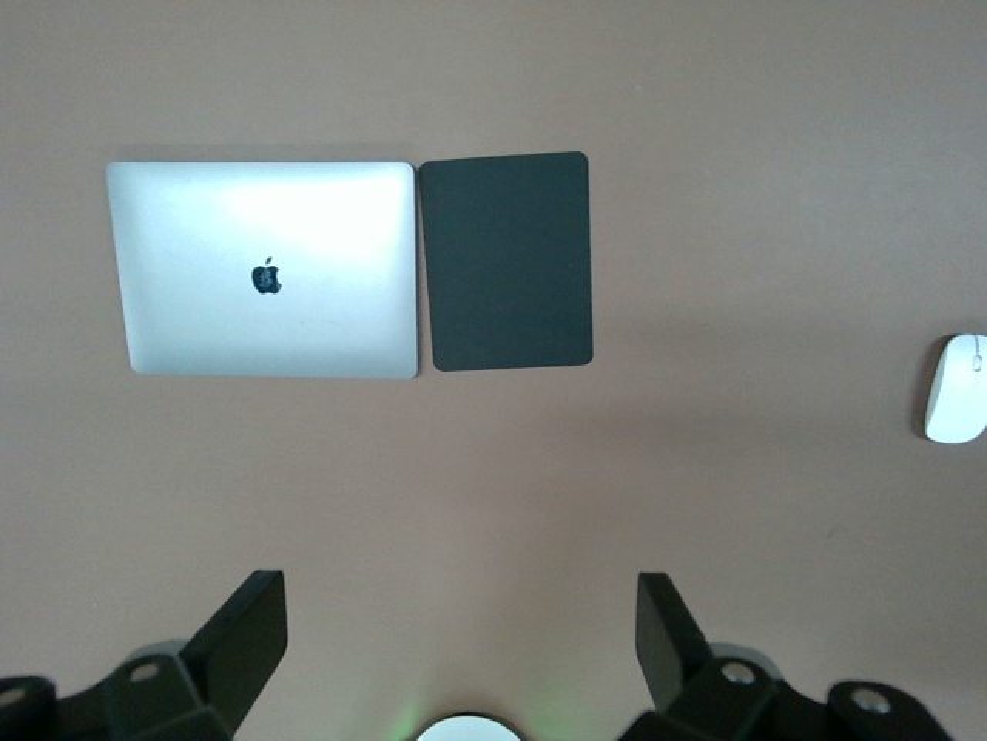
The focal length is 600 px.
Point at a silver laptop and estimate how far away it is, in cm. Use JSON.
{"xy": [266, 269], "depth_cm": 59.7}
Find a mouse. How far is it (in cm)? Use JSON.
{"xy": [958, 400], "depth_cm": 59.1}
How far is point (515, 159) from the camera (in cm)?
57.3
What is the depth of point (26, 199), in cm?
59.4
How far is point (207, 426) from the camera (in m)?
0.64
